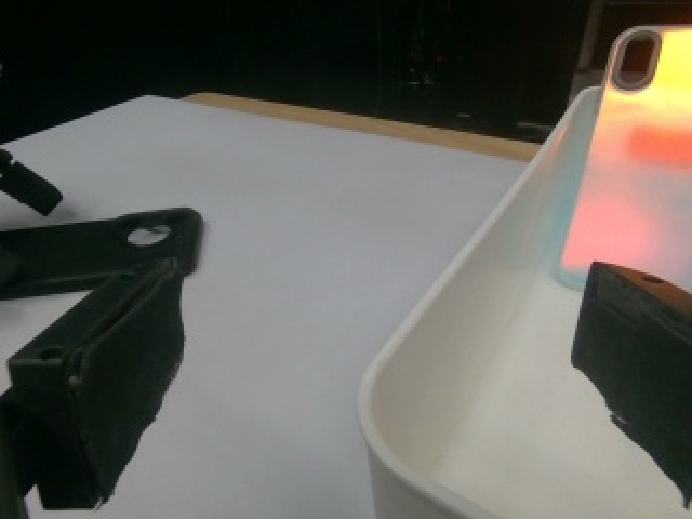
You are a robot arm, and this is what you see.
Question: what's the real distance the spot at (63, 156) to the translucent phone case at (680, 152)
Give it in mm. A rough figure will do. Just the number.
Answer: 525

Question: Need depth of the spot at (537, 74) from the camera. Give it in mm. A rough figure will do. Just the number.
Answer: 1581

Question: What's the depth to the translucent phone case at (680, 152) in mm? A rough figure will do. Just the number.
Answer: 257

